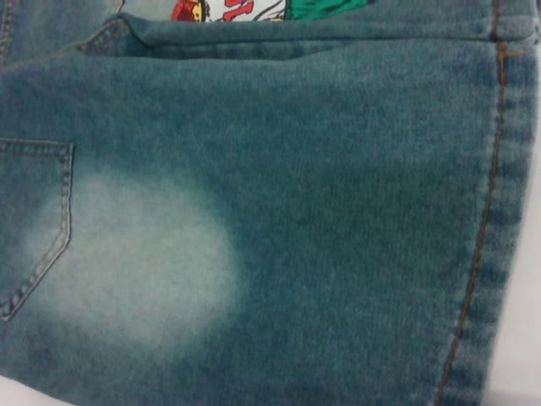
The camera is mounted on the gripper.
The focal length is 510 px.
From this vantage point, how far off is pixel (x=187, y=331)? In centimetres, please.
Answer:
25.4
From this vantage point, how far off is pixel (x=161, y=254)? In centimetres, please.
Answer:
27.4
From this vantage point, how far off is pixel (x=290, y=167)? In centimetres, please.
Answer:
25.2
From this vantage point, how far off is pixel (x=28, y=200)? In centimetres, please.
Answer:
32.9
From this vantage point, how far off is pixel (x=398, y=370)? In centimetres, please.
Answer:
20.7
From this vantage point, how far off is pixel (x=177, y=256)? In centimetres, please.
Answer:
26.9
